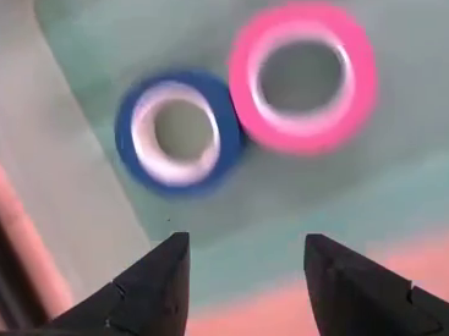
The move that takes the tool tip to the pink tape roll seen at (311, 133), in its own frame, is 1.3 inches right, 0.8 inches up and 3.0 inches forward.
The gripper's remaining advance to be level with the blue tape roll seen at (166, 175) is 3.5 inches.
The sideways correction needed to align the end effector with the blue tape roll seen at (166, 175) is 1.3 inches left.
